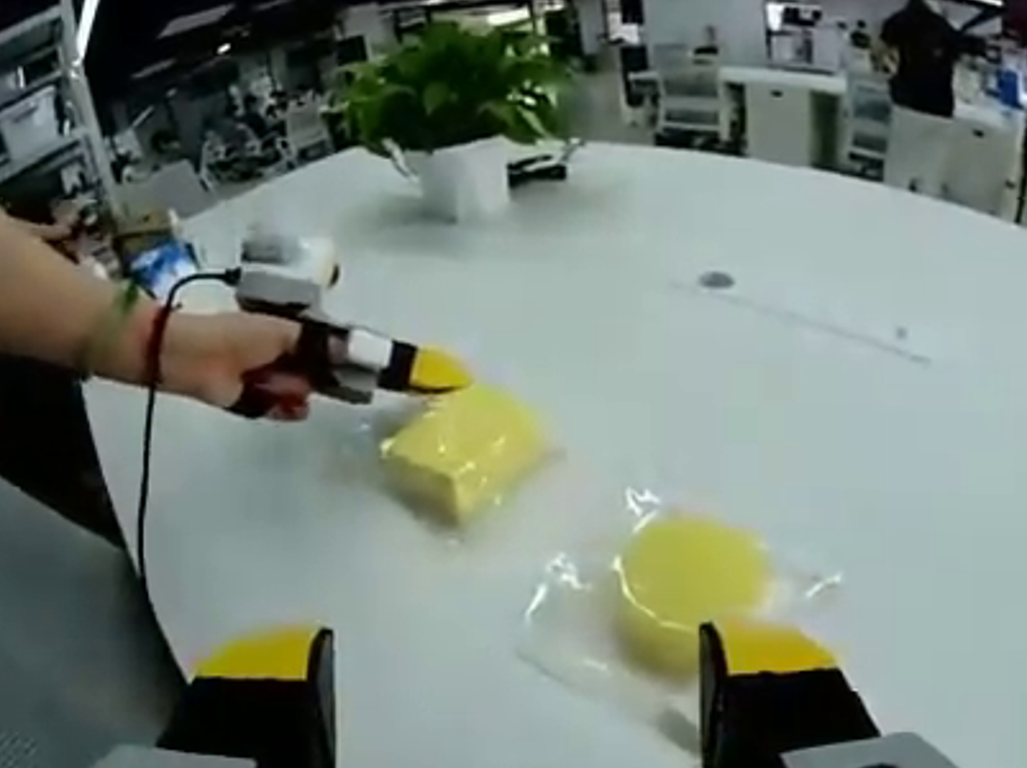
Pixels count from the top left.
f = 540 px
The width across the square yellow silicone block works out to 4 inches.
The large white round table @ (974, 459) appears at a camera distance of 12 inches.
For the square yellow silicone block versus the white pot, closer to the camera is the square yellow silicone block.
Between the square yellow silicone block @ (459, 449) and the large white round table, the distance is 15 inches.
